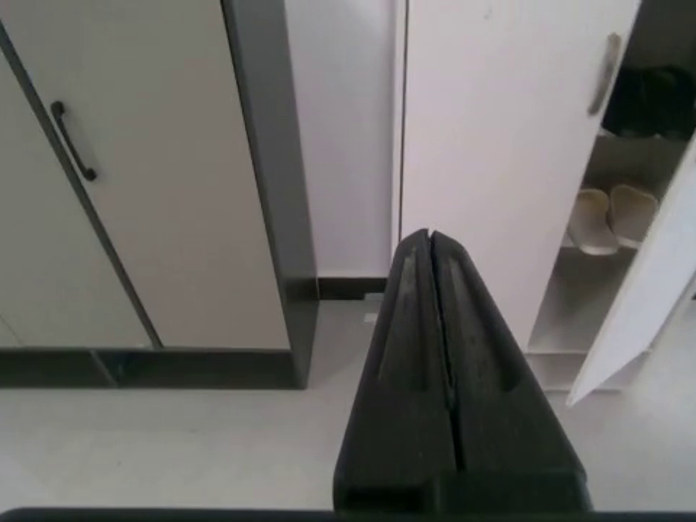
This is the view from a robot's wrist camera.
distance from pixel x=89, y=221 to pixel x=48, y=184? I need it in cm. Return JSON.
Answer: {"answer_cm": 7}
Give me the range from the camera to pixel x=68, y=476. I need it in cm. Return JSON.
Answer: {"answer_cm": 96}
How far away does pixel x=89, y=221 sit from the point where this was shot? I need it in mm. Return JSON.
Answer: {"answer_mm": 737}
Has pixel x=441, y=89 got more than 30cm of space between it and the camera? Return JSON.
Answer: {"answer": true}
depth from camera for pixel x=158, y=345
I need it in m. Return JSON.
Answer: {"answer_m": 0.94}
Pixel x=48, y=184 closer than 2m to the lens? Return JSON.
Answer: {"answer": true}
